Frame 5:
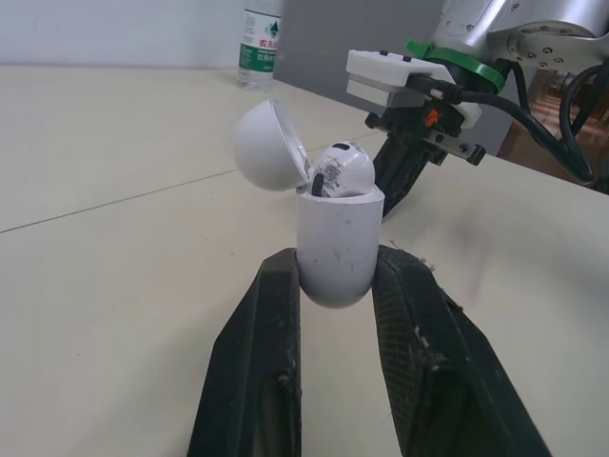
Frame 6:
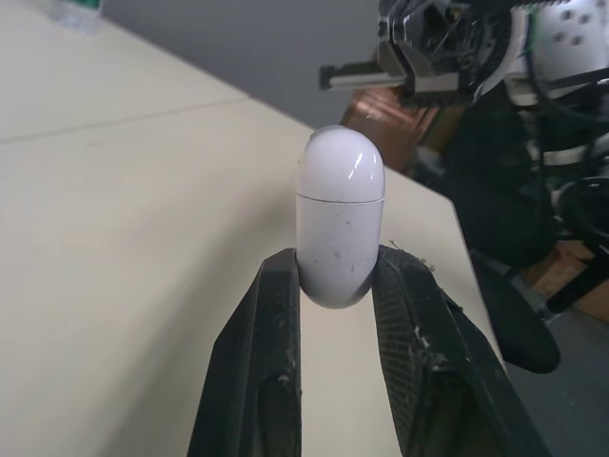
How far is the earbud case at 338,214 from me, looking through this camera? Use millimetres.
~80 millimeters
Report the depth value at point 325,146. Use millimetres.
~82 millimeters
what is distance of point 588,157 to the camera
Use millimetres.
~269 millimeters
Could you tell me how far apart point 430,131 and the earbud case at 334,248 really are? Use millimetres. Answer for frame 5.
~211 millimeters
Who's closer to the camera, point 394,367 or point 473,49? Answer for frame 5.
point 394,367
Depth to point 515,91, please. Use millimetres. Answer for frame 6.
~270 millimeters
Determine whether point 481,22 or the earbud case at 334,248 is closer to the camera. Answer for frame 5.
the earbud case at 334,248
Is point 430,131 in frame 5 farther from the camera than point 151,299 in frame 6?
yes
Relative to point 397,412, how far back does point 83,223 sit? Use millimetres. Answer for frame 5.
~167 millimeters
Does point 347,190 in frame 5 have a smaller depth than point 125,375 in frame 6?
yes
